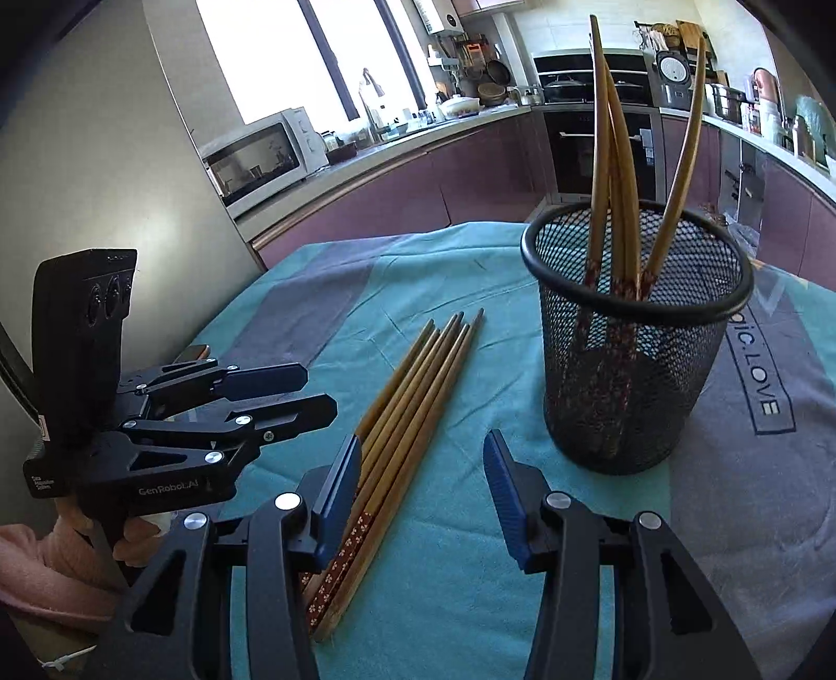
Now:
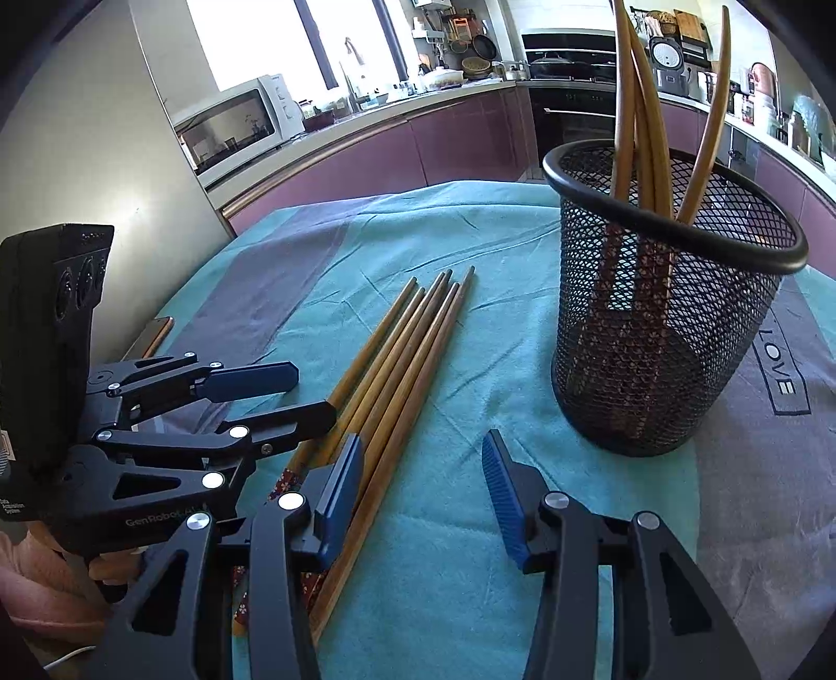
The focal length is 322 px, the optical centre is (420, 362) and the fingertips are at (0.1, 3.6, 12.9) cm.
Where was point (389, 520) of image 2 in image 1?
[402, 524]
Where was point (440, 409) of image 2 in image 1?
[449, 434]
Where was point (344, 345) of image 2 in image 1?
[369, 379]
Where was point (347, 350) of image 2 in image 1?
[373, 384]
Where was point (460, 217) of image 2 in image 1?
[473, 260]
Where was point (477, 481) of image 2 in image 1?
[479, 492]
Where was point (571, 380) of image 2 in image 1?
[556, 410]
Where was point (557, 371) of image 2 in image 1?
[545, 402]
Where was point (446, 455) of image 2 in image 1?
[452, 472]
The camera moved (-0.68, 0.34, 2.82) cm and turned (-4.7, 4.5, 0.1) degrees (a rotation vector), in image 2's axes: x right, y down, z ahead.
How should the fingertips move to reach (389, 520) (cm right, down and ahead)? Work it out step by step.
In image 1: (402, 524)
Lens distortion: too large to triangulate
Depth ≈ 10.9 cm
Right of the camera ≈ -1.2 cm
Down from the camera ≈ 5.9 cm
Offset = (right, down, depth) - fingertips = (-1.2, 5.9, 10.9) - (0.1, 3.6, 12.9) = (-1.3, 2.3, -2.0) cm
Between the fingers? maybe
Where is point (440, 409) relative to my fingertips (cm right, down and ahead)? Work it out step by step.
In image 1: (449, 434)
Lens distortion: small
Corrected for the turn = (449, 434) rotated by (4.7, -4.5, -0.1) degrees = (423, 406)
Disparity in x = 423 - 440 = -17 px
Pixels from centre = 423 - 420 = 3 px
Depth = (focal length * move right - pixels from centre * move ahead) / disparity = (322 * (-0.68) - 3 * 2.82) / (-17) = (-218.96 - 8.46) / (-17) = -227.42 / (-17) = 13.4 cm
Right of the camera = (x - centre x) * depth / focal length = (440 - 420) * 13.4 / 322 = 0.8 cm
Down from the camera = (y - centre y) * depth / focal length = (409 - 362) * 13.4 / 322 = 2.0 cm
Offset = (right, down, depth) - fingertips = (0.8, 2.0, 13.4) - (0.1, 3.6, 12.9) = (0.7, -1.6, 0.5) cm
Between the fingers? maybe
